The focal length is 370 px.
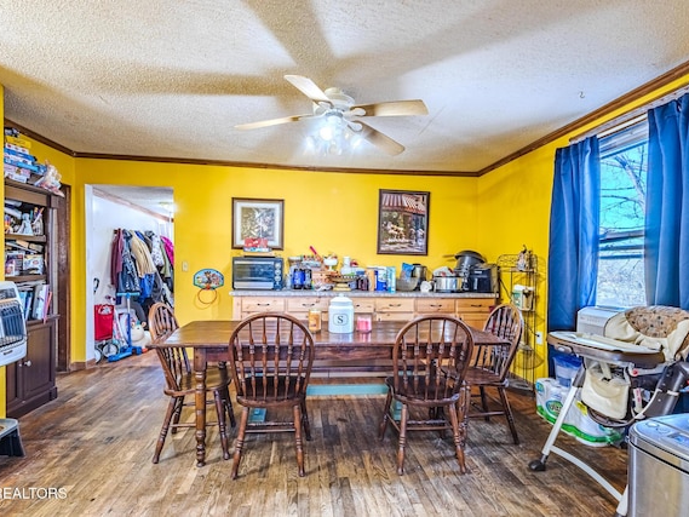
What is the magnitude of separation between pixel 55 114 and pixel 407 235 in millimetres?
3670

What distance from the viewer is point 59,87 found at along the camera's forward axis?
8.36ft

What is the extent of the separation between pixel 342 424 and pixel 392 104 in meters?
2.25

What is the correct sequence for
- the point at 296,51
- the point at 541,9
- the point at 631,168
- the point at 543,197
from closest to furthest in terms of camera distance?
the point at 541,9 < the point at 296,51 < the point at 631,168 < the point at 543,197

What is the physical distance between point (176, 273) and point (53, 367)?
4.74 ft

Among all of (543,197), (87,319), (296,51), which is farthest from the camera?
(87,319)

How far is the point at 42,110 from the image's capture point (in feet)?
9.69

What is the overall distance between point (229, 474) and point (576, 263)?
2.89 metres

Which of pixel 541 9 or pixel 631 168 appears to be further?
pixel 631 168

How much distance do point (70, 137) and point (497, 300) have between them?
15.5 feet

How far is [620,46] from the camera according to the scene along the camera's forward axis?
1.99 m

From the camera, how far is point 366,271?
4.55m

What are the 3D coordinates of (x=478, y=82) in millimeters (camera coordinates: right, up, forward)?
(863, 1127, 2397)

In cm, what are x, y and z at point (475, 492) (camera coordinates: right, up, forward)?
(70, -126, 201)

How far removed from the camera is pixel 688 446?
1238 millimetres

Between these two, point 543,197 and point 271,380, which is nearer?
point 271,380

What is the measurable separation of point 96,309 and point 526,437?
189 inches

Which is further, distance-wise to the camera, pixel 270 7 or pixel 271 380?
pixel 271 380

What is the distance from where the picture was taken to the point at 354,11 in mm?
1718

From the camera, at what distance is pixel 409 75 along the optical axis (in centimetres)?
232

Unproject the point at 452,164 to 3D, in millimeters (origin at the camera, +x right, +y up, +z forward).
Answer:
(1275, 1118, 4420)

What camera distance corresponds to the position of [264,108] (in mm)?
2825

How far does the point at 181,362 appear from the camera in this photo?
2521mm
